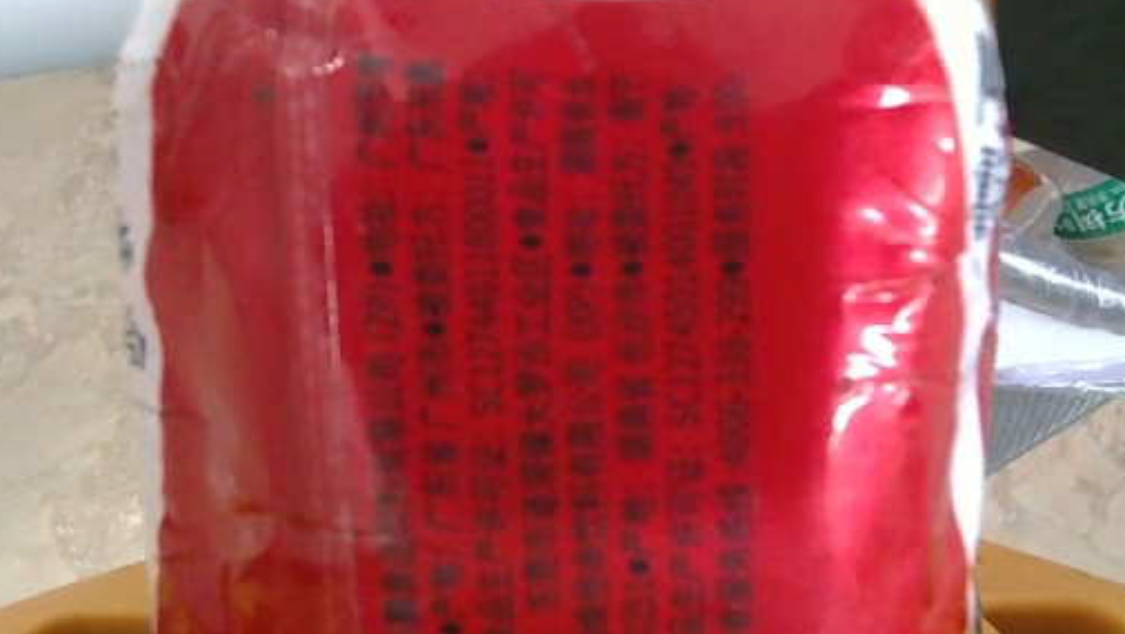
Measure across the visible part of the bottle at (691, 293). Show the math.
Real span ≈ 5.9 cm
Opposite edges: (130, 293), (994, 293)
Span in pixels = 994 − 130 = 864 px
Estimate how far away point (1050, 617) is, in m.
0.064
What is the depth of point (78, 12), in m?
0.514
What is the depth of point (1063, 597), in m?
0.066
